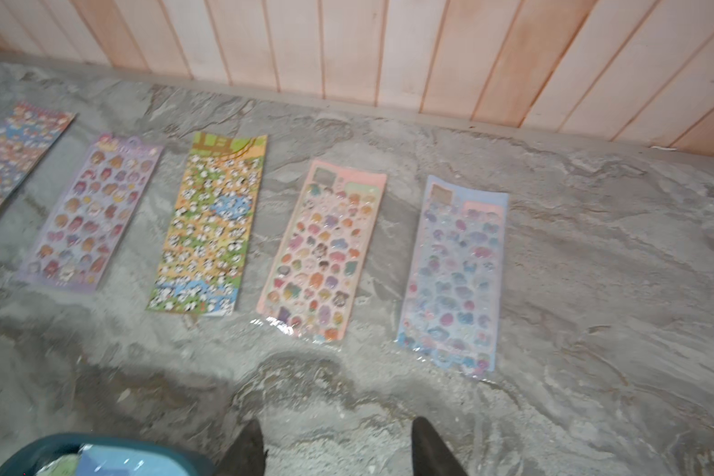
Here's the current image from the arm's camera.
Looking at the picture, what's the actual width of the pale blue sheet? 3.7in
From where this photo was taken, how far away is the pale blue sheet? Looks like 12.7in.
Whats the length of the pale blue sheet 7.7in.
